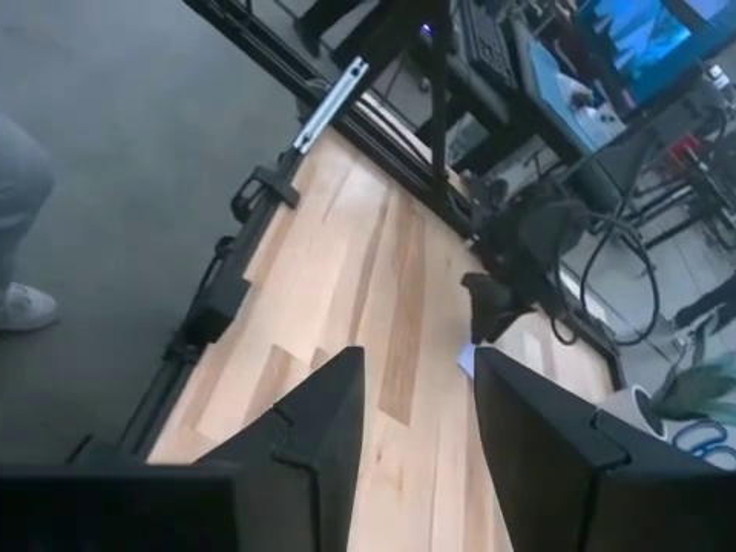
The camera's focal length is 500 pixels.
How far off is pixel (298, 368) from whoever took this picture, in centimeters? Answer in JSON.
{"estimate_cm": 47.3}
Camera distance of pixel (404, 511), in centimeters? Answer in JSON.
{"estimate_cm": 46.7}
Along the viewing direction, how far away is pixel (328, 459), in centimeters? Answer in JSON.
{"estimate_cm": 6.5}
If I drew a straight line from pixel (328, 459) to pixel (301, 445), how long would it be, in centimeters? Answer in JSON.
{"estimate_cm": 0.5}
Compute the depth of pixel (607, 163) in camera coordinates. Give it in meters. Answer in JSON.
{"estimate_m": 0.621}
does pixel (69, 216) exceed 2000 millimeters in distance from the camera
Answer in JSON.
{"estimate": false}
